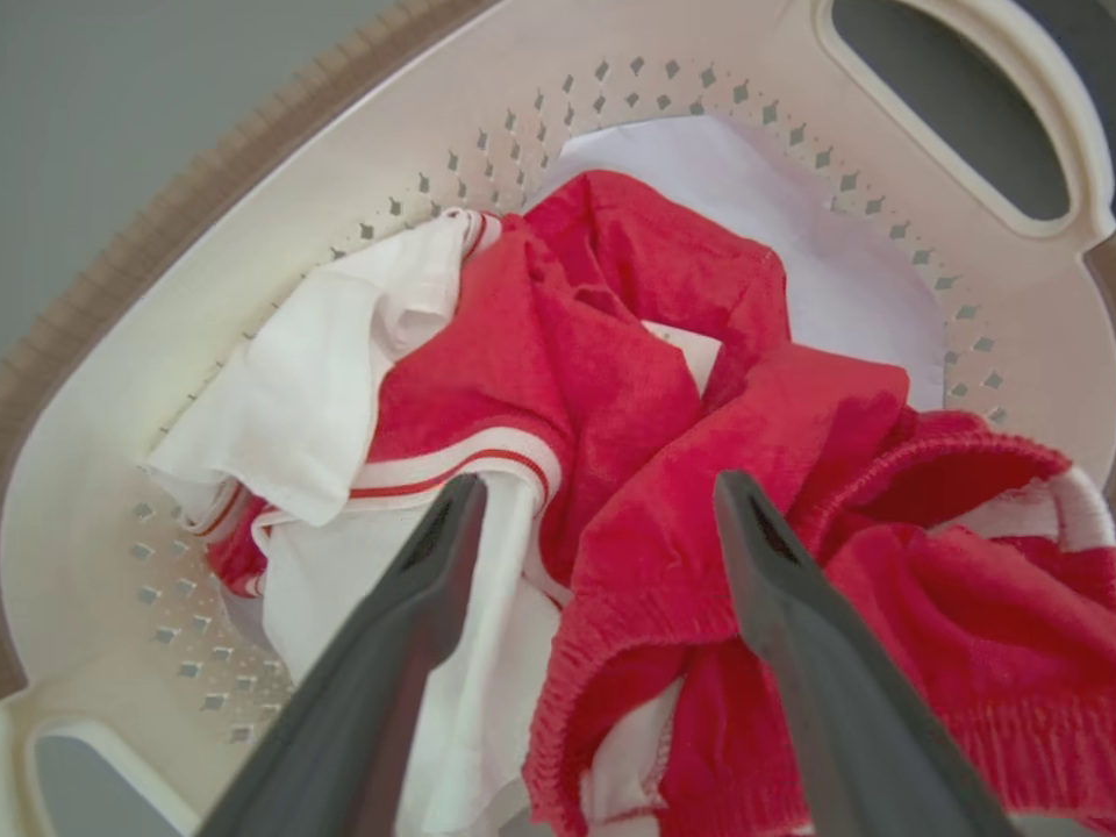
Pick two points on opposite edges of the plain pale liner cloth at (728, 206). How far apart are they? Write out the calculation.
Actual size ≈ 15.9 cm
Edge pixels: (600, 131), (944, 332)
Apparent size = √((944 − 600)² + (332 − 131)²) = 398 px
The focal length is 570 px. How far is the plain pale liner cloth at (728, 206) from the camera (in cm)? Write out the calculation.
Distance = focal length × actual size / apparent size = 570 × 15.9 / 398 = 22.8 cm
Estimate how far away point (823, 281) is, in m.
0.234
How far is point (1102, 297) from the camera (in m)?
0.158
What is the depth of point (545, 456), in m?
0.173
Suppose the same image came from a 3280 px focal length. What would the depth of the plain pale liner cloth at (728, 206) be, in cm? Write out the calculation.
Distance = focal length × actual size / apparent size = 3280 × 15.9 / 398 = 131.0 cm
